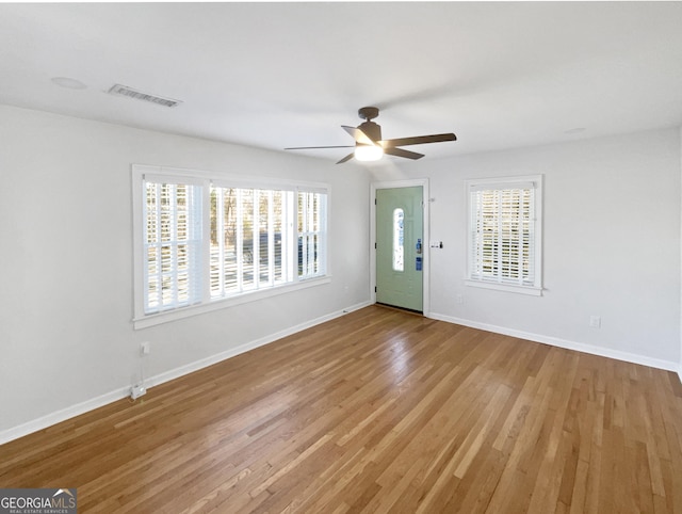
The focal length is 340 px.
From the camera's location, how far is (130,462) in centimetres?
227

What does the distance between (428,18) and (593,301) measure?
388cm

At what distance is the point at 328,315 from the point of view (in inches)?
209

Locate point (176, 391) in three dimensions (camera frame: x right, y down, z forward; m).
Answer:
(-1.54, 1.26, 3.18)

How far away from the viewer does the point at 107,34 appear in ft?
5.20

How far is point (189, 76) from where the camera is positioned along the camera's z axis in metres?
2.05

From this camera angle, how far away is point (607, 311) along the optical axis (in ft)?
12.7

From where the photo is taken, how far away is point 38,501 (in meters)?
1.99

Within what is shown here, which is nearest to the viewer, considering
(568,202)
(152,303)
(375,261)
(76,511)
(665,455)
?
(76,511)

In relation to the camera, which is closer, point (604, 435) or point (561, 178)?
point (604, 435)

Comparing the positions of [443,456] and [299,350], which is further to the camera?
[299,350]

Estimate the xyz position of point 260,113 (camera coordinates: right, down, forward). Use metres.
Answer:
(-0.66, -1.17, 2.78)

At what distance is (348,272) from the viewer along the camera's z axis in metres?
5.66

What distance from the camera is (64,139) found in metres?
2.72

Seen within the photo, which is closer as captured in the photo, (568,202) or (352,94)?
(352,94)

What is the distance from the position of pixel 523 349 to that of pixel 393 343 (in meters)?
1.56

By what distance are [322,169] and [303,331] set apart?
2366 mm

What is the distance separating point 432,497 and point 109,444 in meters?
2.26

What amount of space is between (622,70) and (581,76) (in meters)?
0.21

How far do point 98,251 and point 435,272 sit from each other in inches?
169

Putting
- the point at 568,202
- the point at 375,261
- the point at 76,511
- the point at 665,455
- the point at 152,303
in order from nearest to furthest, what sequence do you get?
1. the point at 76,511
2. the point at 665,455
3. the point at 152,303
4. the point at 568,202
5. the point at 375,261

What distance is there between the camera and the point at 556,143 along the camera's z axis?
4055 mm

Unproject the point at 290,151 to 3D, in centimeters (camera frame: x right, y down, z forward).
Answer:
(-66, -136, 441)
